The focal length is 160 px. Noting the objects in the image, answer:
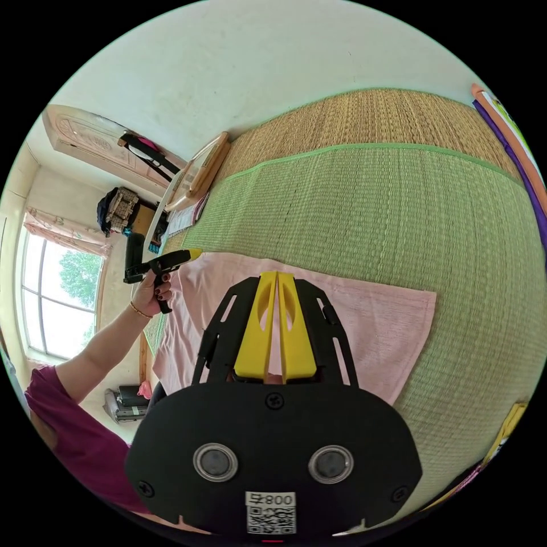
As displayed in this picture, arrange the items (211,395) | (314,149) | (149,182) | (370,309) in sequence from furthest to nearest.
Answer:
(149,182), (314,149), (370,309), (211,395)

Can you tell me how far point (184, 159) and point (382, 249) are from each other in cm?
122.8

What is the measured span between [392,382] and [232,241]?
0.401 m

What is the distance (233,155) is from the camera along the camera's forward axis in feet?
1.712

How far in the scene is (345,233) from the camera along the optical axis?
22.0 cm

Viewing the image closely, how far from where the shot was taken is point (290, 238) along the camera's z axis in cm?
27.6

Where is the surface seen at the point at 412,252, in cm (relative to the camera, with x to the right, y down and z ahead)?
(17.2, -3.2, 15.8)

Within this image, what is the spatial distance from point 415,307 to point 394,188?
174 millimetres

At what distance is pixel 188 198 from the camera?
53.2 centimetres

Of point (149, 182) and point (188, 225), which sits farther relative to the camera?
point (149, 182)

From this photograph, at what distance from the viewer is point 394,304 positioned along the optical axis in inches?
6.41

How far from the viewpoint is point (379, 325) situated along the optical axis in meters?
0.168

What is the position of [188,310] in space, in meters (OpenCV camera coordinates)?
(-0.254, 0.092, 0.420)

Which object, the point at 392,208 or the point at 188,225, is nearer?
the point at 392,208

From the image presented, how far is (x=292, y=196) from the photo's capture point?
0.294 meters

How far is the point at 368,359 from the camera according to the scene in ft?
0.534

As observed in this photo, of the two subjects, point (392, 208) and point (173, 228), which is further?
point (173, 228)

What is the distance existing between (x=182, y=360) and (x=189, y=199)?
57.6 cm

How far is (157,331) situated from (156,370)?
178 millimetres

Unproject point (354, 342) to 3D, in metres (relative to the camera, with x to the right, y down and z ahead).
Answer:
(0.098, 0.080, 0.179)

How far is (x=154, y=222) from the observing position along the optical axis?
2.547 feet

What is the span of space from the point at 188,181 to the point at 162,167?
53.1cm

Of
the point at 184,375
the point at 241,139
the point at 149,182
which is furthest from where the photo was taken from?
the point at 149,182
